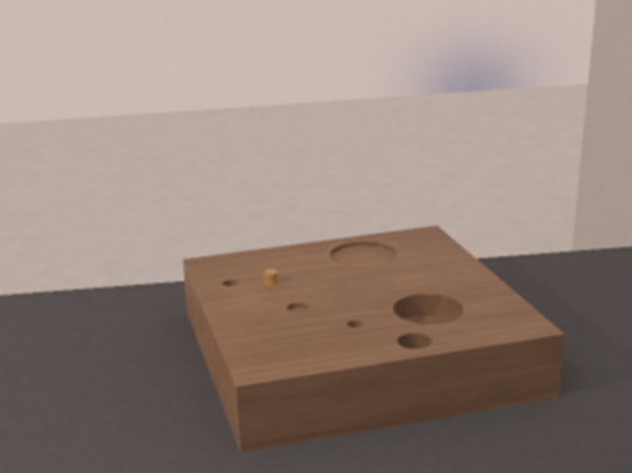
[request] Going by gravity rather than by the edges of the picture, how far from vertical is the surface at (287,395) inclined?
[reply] 0 degrees.
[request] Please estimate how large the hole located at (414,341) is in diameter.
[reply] 2 centimeters.
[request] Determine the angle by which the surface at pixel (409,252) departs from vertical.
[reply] 90 degrees.
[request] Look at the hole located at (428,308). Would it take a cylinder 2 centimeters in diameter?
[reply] Yes.
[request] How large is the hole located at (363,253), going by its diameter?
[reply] 4 centimeters.
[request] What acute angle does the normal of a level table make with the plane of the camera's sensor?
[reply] 21 degrees.
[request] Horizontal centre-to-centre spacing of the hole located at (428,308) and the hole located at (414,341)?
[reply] 4 centimeters.
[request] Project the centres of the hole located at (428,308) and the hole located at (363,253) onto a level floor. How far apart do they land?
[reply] 8 centimeters.
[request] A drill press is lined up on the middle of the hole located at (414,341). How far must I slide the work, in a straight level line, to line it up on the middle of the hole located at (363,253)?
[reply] 12 centimeters.
